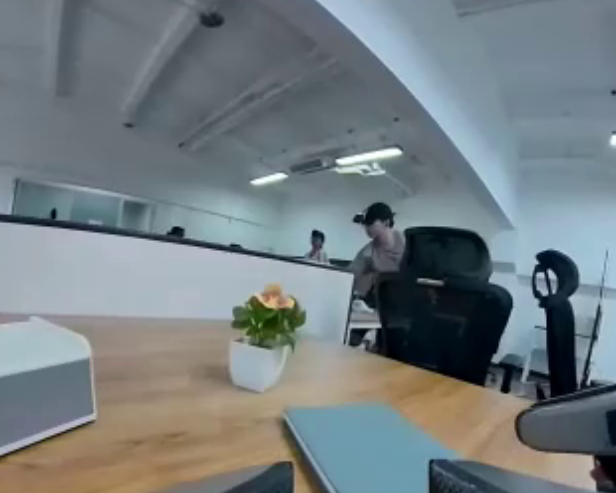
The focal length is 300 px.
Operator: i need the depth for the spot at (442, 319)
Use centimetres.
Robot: 93.7 centimetres
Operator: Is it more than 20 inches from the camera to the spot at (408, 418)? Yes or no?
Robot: no
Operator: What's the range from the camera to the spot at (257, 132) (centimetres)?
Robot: 546.4 centimetres
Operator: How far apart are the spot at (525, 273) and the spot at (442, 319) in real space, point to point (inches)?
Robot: 146.5 inches
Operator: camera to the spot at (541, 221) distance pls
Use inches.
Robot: 141.3 inches
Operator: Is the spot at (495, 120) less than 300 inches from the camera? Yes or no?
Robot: yes
